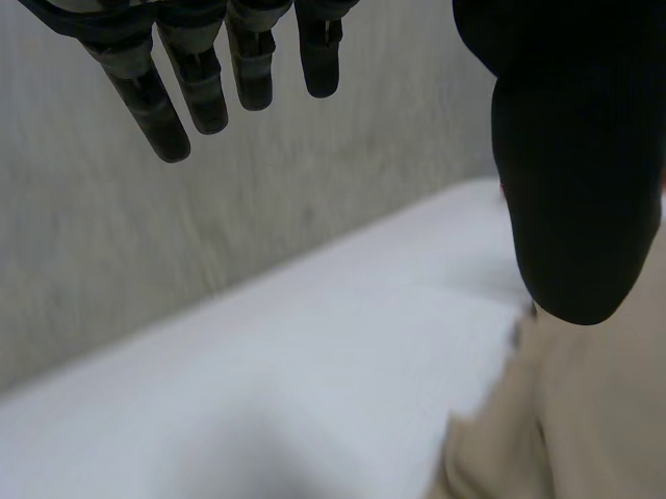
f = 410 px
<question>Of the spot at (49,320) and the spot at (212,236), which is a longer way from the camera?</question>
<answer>spot at (212,236)</answer>
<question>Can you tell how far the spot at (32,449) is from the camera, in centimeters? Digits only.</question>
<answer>39.5</answer>
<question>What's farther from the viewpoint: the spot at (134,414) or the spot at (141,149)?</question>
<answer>spot at (141,149)</answer>
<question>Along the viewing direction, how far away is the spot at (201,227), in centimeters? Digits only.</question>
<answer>67.2</answer>
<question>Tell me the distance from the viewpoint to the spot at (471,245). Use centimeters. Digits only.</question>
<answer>59.9</answer>
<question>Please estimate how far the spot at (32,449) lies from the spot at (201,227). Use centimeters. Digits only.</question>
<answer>37.1</answer>
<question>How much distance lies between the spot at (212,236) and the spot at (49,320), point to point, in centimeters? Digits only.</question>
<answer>26.0</answer>
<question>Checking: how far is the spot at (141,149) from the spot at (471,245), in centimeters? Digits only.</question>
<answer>51.2</answer>
